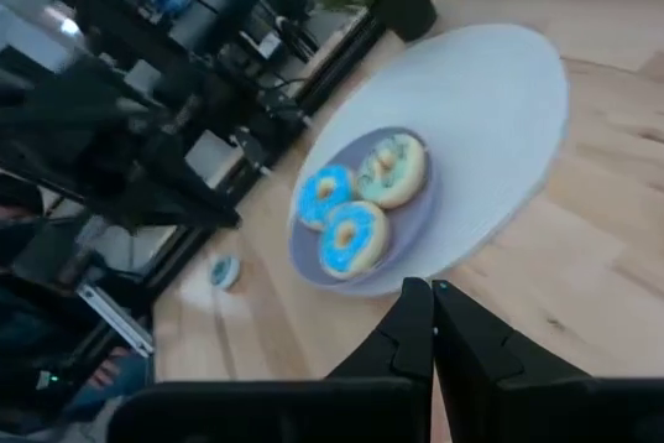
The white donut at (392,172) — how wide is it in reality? 7.9 centimeters
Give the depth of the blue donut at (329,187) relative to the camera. 46.3 centimeters
